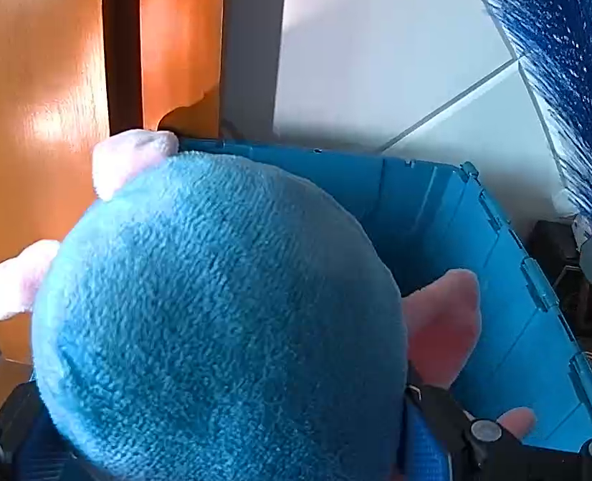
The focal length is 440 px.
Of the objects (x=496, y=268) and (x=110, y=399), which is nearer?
(x=110, y=399)

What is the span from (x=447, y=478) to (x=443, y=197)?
1.711ft

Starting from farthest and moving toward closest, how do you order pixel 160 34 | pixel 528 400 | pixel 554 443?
pixel 160 34 > pixel 528 400 > pixel 554 443

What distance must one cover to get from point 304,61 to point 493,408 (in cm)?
47.9

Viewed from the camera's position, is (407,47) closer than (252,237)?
No

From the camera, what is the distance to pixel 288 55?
557 mm

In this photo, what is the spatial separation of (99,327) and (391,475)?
0.241 ft

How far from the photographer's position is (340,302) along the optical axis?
8.8 cm

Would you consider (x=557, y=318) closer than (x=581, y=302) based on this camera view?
Yes

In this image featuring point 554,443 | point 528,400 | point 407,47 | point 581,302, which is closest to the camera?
point 554,443

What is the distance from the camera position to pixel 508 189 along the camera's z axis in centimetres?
70.0

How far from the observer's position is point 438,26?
535 millimetres

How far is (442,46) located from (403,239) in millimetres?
275

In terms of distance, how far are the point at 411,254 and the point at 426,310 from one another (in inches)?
19.07

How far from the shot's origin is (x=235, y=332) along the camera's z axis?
0.256 feet

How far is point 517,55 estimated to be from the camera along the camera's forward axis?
558 millimetres

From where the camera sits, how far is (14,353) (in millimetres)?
710

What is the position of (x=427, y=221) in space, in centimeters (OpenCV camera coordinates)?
(17.7, -2.5, 57.5)

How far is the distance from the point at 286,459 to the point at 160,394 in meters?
0.03

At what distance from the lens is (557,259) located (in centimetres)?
65.2

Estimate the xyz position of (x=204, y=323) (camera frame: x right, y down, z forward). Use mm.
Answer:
(-16, 15, 78)

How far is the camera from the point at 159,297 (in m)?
0.08

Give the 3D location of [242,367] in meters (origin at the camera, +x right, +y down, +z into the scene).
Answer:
(-0.009, 0.023, 0.077)
